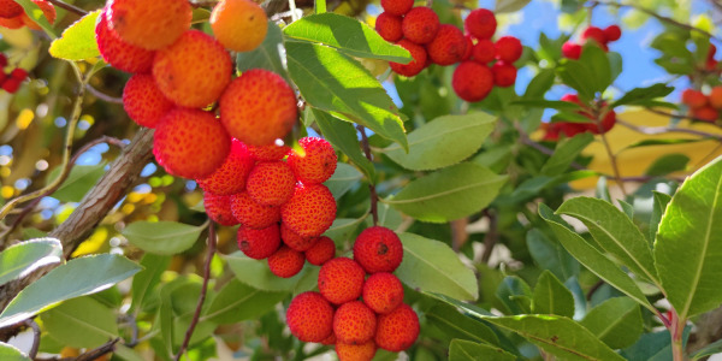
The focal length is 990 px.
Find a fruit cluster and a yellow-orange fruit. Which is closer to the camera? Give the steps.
Fruit cluster: at (581, 126), depth ≈ 54.4 cm
Yellow-orange fruit: at (193, 70), depth ≈ 25.6 cm
Compare the depths: 25.6 < 54.4
Answer: yellow-orange fruit
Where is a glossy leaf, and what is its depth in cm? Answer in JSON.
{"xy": [449, 193], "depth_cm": 38.4}
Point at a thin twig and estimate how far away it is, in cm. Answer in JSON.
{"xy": [370, 181], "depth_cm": 35.2}
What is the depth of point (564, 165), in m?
0.48
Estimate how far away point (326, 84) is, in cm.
27.9
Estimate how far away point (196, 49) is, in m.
0.26
